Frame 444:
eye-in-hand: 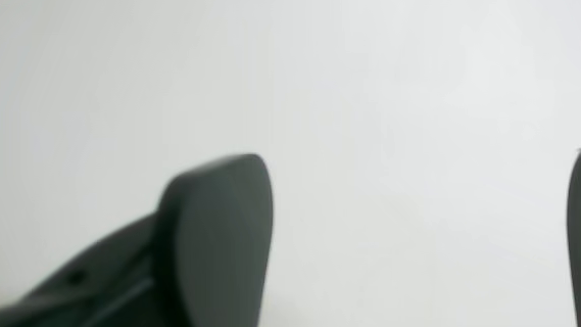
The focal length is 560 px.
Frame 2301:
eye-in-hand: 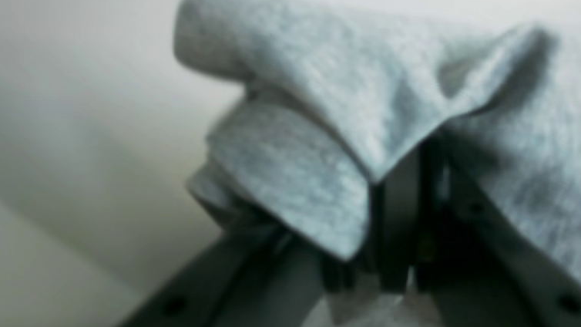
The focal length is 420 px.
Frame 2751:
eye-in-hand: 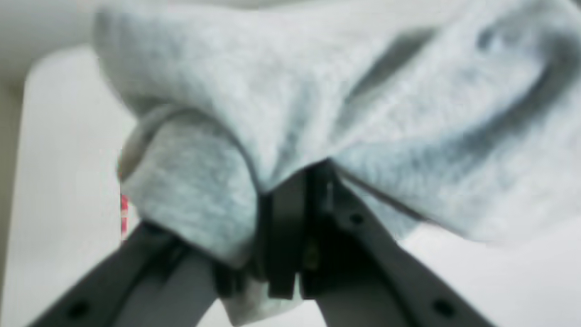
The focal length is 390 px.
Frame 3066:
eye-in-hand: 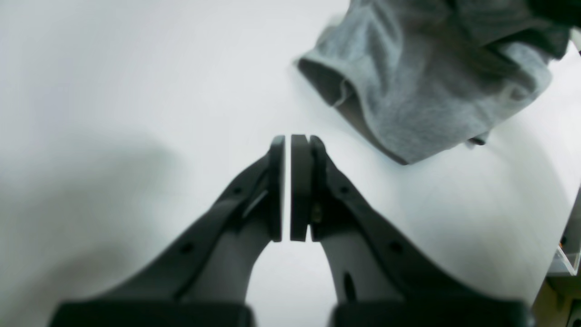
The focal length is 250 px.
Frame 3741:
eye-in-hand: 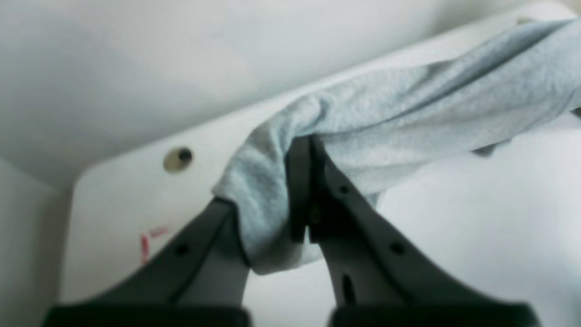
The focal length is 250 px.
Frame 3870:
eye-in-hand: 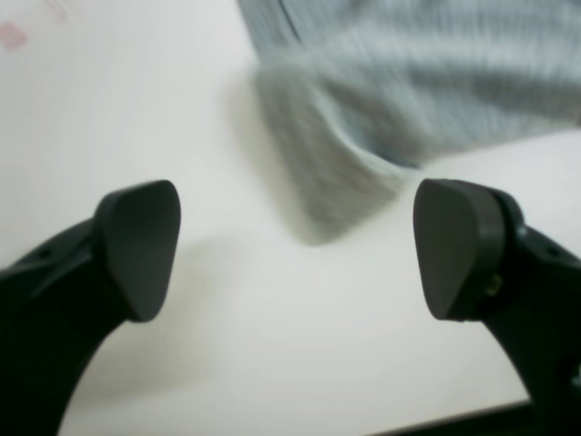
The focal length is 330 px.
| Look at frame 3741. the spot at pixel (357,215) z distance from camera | 8 centimeters. |
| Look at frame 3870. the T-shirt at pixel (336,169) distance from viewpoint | 21 centimeters. |
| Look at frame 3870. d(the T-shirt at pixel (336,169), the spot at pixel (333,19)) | 9 centimeters. |
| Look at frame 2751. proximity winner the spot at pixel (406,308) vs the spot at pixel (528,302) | The spot at pixel (406,308). |
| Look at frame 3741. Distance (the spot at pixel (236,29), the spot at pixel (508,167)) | 53 centimeters. |
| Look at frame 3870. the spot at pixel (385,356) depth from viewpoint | 21 centimeters. |
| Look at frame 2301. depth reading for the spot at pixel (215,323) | 7 centimeters. |
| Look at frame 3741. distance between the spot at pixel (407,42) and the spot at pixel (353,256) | 66 centimeters. |
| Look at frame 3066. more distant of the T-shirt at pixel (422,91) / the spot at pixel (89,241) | The T-shirt at pixel (422,91). |
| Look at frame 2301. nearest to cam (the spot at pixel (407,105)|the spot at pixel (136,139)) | The spot at pixel (407,105). |
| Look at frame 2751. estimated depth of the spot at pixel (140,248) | 8 centimeters. |
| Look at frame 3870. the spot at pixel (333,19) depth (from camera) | 20 centimeters. |
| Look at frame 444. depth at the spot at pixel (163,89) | 28 centimeters. |
